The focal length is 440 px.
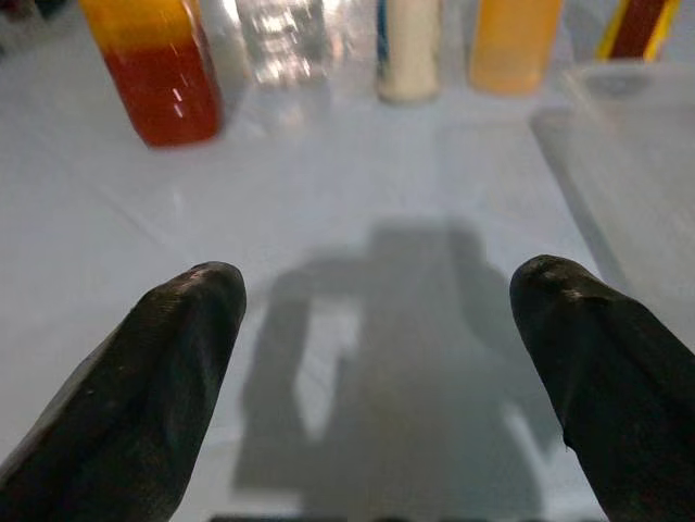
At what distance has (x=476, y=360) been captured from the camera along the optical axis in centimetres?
16.6

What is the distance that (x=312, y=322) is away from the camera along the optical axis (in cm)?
18.2

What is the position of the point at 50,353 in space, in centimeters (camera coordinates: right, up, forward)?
(-12.2, -3.8, 17.9)

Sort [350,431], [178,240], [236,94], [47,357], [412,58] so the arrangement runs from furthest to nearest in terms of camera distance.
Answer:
[236,94] → [412,58] → [178,240] → [47,357] → [350,431]

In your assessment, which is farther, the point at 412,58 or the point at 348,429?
the point at 412,58

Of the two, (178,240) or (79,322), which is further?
(178,240)

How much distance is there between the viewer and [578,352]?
0.076 m

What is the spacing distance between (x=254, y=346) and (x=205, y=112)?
162mm

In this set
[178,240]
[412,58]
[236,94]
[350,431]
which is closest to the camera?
[350,431]

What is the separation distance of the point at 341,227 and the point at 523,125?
0.487 ft

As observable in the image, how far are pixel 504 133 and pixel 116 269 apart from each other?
0.234 meters

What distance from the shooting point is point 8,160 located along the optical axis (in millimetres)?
286

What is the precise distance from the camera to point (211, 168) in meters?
0.265

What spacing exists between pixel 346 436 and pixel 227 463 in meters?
0.040

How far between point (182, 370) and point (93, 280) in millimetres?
165

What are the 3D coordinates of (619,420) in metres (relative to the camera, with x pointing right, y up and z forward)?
(0.041, -0.024, 0.067)

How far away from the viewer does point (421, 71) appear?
271mm

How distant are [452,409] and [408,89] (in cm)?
20.8

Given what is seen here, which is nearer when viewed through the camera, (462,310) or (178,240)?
(462,310)

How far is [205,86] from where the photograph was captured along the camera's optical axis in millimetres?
257

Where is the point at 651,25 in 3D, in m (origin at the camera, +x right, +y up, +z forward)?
(0.186, 0.146, 0.274)

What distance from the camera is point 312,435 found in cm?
14.9

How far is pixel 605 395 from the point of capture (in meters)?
0.070
